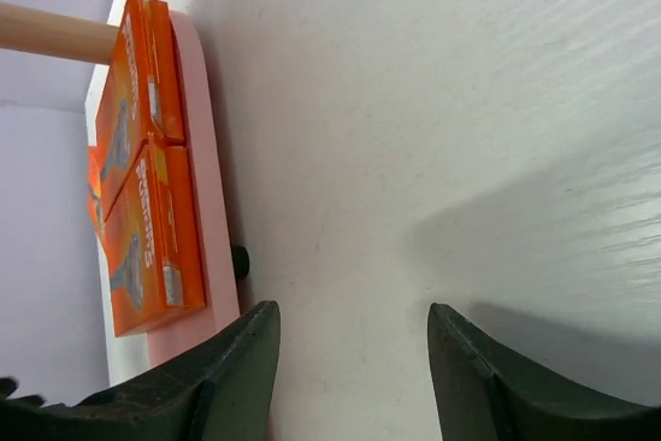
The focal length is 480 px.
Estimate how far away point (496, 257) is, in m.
0.142
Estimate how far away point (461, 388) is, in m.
0.096
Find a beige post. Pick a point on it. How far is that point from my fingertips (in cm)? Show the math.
Where the fingertips would meet: at (344, 305), depth: about 14.9 cm
Beige post: at (1, 24), depth: about 31.4 cm
Forward = object depth - fingertip depth = 31.4 - 14.9 = 16.5 cm
Right of the fingertips: about -23.3 cm
Down from the fingertips: about -16.6 cm
Straight-line distance = sqrt(forward^2 + right^2 + down^2) = sqrt(16.5^2 + (-23.3)^2 + (-16.6)^2) = 33.0 cm
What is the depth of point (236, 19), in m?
0.292
